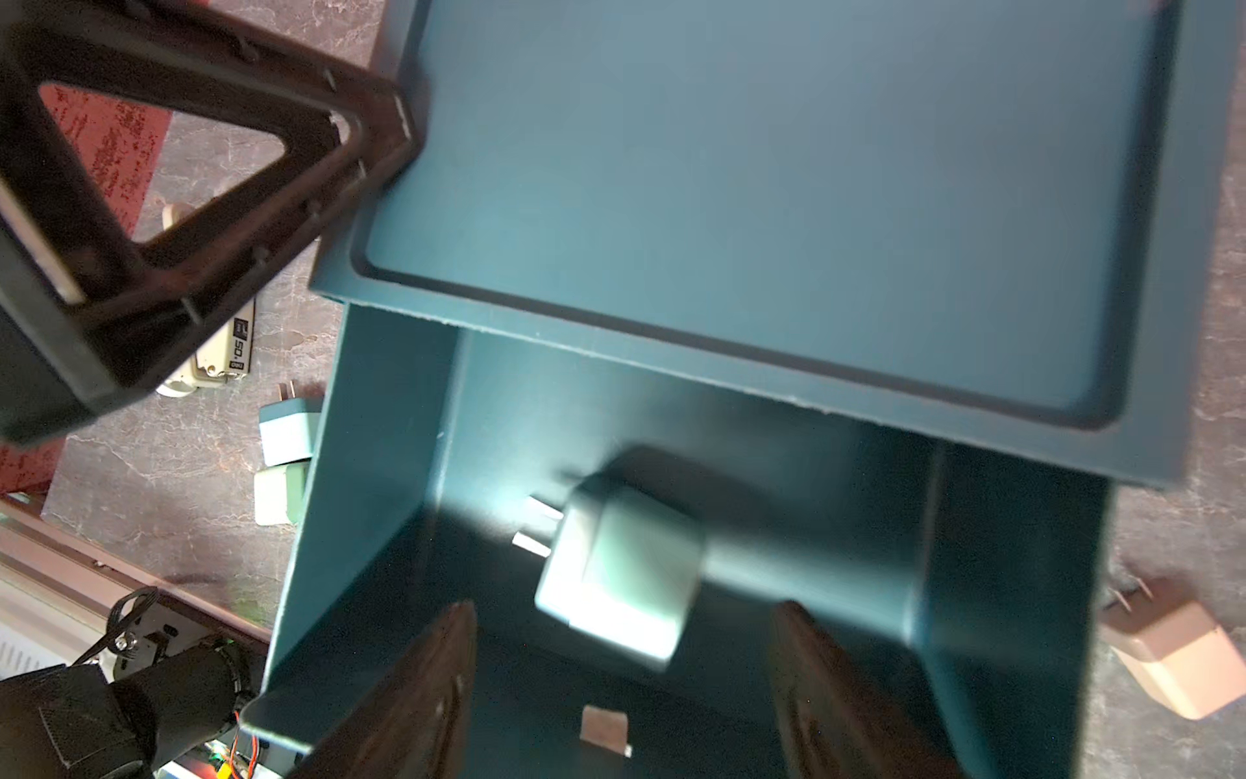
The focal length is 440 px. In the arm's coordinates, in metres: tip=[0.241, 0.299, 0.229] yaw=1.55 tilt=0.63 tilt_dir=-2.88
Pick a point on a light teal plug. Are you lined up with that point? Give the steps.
Light teal plug: pixel (621, 567)
Going straight down, the gripper lands at: (643, 579)
Offset right in the image ≈ -0.007 m
Offset up in the image ≈ 0.003 m
Image right, in the arm's axes = (cos(yaw), sin(yaw)) = (cos(1.55), sin(1.55)) = (0.021, 1.000)
Image up, in the arm's axes = (-sin(yaw), cos(yaw)) = (-1.000, 0.021)
Move = offset right × image right + offset up × image up = -0.007 × (0.021, 1.000) + 0.003 × (-1.000, 0.021) = (-0.003, -0.007) m
New position = tip + move = (0.241, 0.299) + (-0.003, -0.007) = (0.238, 0.292) m
Length of the move = √((-0.003)² + (-0.007)²) = 0.008 m
Lined up (within 0.02 m)? 0.008 < 0.02, so yes
